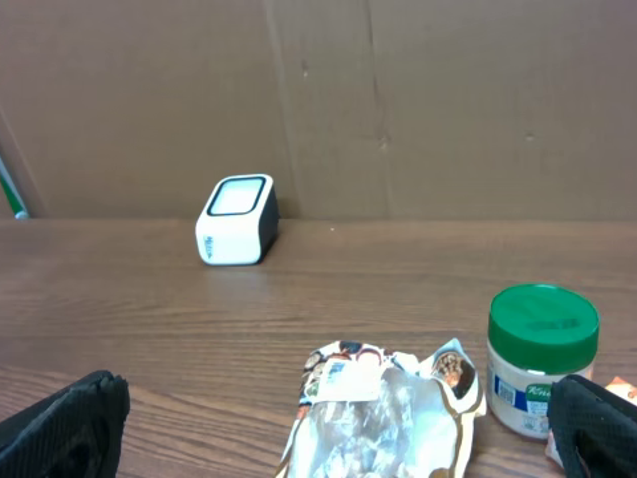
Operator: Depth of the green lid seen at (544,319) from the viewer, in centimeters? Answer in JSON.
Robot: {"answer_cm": 26.9}
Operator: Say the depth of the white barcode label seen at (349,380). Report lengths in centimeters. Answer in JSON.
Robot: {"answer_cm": 30.8}
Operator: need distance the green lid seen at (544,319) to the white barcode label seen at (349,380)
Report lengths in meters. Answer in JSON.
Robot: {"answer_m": 0.138}
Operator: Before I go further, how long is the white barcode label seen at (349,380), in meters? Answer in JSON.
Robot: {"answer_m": 0.045}
